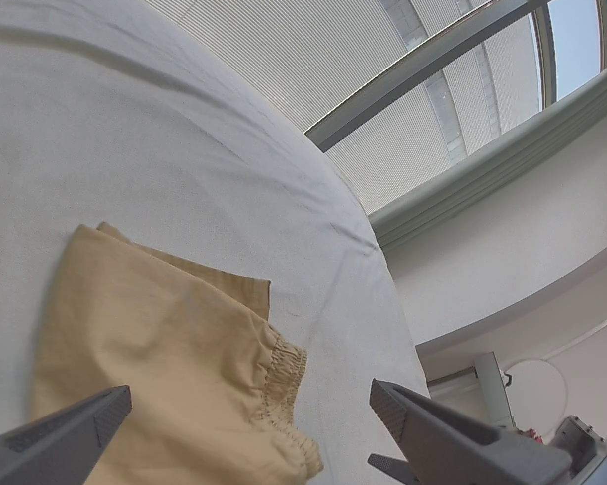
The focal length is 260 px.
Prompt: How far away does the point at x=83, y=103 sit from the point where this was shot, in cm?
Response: about 21.5 centimeters

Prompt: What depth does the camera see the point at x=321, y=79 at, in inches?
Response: about 45.9 inches

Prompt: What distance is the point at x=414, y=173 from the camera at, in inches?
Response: about 64.3 inches

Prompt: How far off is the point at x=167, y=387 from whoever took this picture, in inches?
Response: about 5.6 inches

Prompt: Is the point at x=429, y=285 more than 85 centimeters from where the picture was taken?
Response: yes

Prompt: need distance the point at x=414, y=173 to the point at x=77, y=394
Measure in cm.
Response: about 183.7 centimeters

